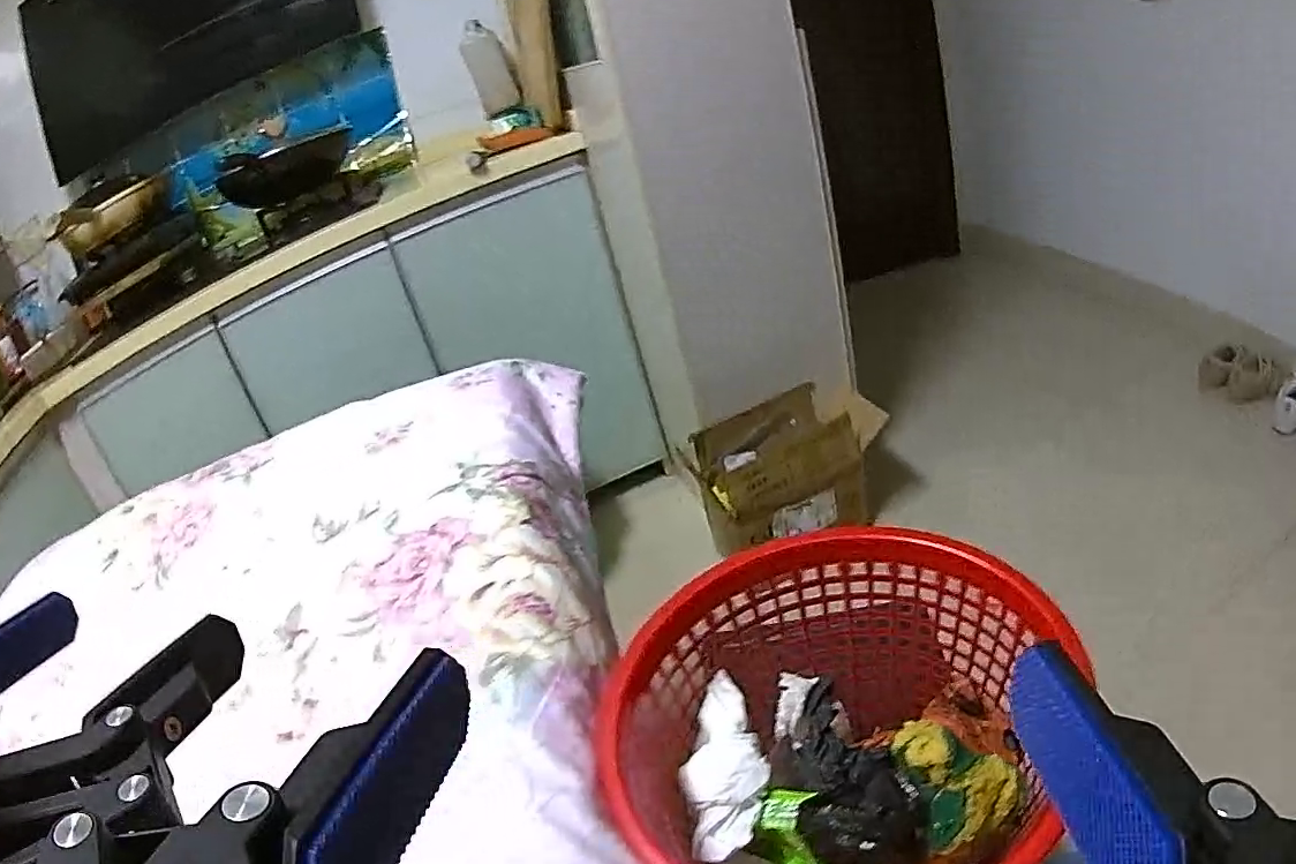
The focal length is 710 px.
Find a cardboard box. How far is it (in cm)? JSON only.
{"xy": [781, 468], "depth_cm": 115.7}
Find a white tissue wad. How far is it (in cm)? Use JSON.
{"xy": [723, 781], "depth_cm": 30.2}
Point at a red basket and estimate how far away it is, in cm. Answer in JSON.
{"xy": [890, 614], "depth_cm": 36.1}
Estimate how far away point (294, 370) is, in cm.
109.8
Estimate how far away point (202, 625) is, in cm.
12.6
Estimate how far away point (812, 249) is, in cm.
116.3
